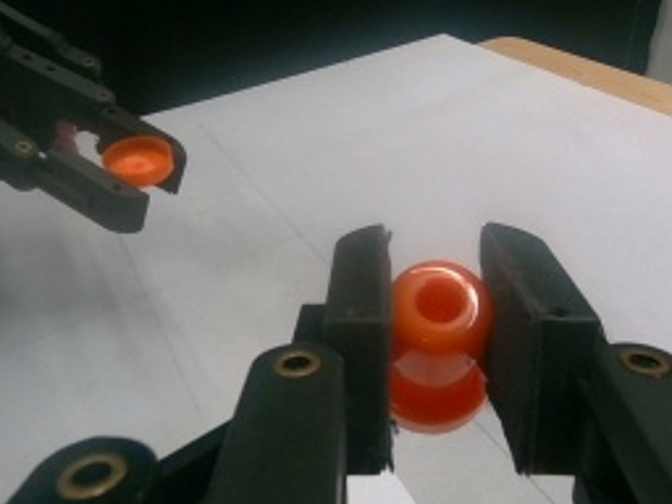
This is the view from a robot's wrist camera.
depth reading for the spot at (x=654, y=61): 154.8 centimetres
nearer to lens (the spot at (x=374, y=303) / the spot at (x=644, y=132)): the spot at (x=374, y=303)
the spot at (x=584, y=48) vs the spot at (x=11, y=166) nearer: the spot at (x=11, y=166)
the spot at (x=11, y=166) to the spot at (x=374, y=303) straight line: 18.9 centimetres
